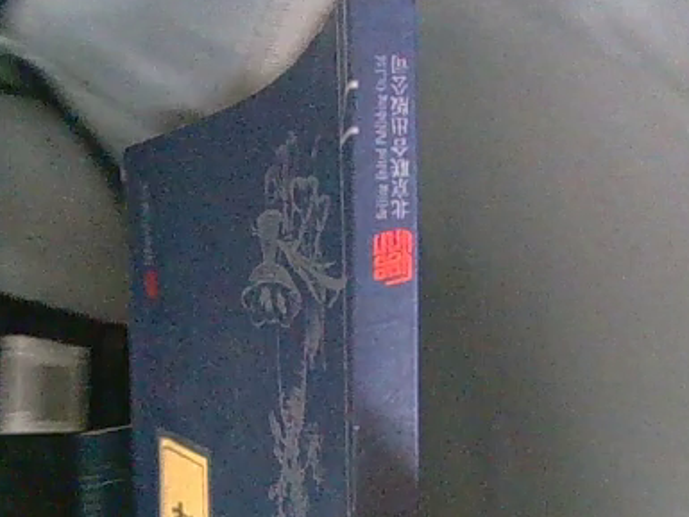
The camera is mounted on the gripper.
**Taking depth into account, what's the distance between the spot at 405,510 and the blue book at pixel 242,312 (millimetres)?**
65 mm.

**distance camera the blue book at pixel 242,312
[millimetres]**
137 mm.

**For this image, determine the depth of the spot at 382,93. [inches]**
3.4 in.

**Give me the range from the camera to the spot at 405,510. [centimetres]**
8.2 cm.

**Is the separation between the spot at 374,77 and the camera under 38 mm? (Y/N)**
N.

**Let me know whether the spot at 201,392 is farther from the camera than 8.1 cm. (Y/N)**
Y.

